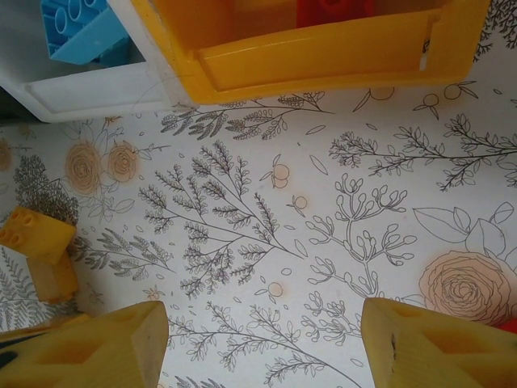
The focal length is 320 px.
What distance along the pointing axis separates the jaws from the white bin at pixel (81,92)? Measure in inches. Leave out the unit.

4.6

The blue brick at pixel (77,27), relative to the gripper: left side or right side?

left

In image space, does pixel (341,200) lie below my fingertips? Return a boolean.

false

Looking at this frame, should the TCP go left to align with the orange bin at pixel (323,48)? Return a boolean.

false

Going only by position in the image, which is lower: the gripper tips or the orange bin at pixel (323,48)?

the gripper tips

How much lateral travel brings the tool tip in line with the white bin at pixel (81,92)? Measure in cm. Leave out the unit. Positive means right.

-10.2

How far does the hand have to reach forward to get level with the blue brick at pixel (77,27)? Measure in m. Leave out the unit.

0.116

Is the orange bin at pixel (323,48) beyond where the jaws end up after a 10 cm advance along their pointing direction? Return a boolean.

false

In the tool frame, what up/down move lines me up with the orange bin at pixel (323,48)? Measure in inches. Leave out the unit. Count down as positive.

-2.8

